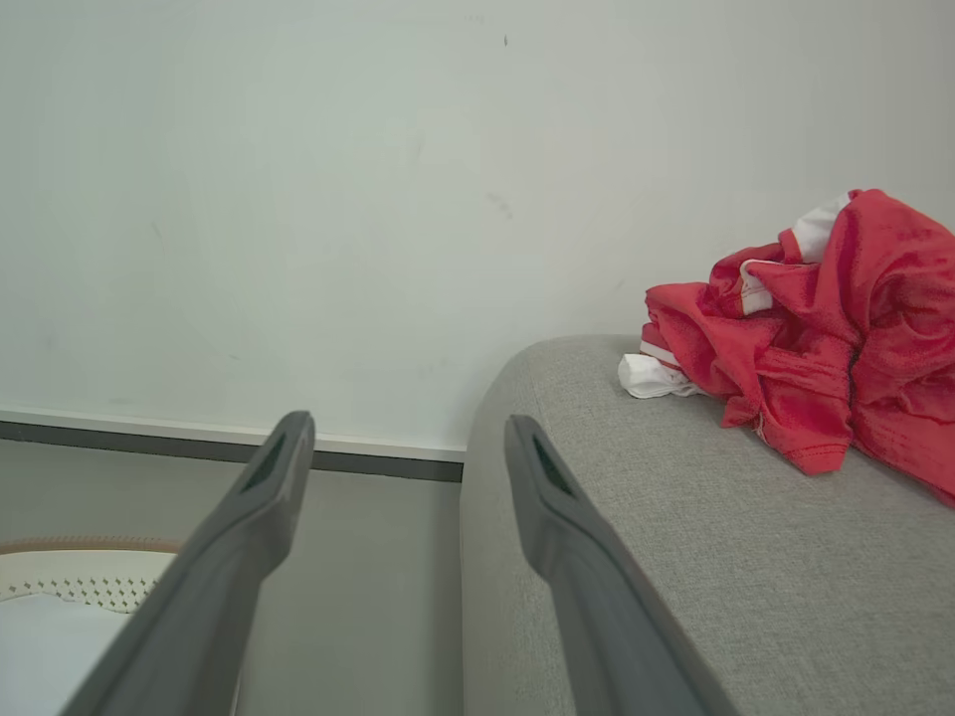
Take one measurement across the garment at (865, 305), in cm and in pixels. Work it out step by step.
Physical size ≈ 15.1 cm
Opposite edges: (781, 451), (919, 213)
Size in the image = √((919 − 781)² + (451 − 213)²) = 275 px
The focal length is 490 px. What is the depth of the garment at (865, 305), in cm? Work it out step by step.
Depth = focal length × physical size ÷ size in the image = 490 × 15.1 ÷ 275 = 26.9 cm
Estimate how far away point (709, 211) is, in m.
0.554
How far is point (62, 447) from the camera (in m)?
0.809
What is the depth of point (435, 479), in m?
0.793
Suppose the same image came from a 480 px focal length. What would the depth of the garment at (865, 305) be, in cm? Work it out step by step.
Depth = focal length × physical size ÷ size in the image = 480 × 15.1 ÷ 275 = 26.4 cm
